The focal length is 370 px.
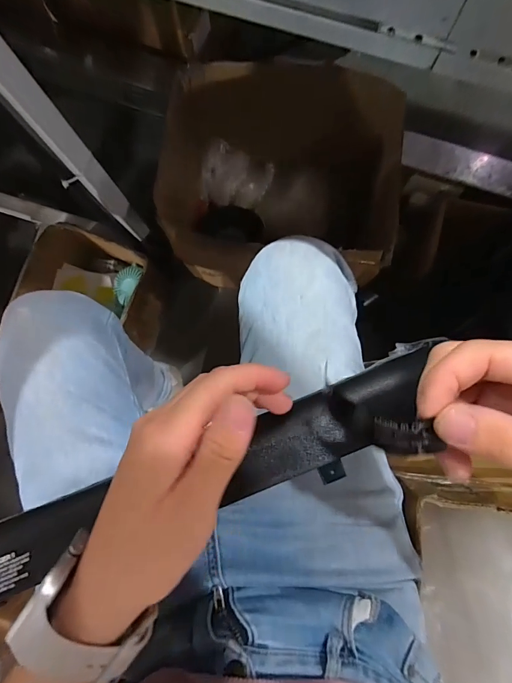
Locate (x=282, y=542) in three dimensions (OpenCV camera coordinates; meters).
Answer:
(0.024, 0.185, 0.344)

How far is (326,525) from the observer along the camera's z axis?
34.1 centimetres

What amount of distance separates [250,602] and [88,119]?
103.9 cm

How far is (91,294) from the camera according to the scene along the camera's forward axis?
3.334ft

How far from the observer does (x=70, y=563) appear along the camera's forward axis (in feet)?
0.578

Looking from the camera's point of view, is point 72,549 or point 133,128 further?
point 133,128

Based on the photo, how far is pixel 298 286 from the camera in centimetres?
39.0

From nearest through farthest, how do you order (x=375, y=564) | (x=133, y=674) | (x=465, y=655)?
(x=133, y=674) < (x=375, y=564) < (x=465, y=655)

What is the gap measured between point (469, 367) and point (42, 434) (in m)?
0.378

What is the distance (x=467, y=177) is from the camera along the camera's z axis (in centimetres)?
79.8

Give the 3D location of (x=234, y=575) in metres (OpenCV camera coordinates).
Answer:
(-0.018, 0.199, 0.317)

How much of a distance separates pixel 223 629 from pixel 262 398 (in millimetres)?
194

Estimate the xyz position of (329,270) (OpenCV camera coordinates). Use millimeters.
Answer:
(79, -77, 406)

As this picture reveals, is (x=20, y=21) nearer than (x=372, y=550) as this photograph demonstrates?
No

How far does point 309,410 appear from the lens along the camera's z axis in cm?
23.4

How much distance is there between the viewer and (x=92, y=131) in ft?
3.056

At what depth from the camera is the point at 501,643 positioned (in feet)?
1.248

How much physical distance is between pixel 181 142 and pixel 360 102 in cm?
32.4

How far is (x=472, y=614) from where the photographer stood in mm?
417

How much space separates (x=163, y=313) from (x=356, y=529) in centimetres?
75.9

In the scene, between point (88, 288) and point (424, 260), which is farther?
point (88, 288)

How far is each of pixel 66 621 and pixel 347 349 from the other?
29.5 centimetres

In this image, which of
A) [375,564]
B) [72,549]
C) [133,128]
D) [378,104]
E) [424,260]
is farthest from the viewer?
[133,128]
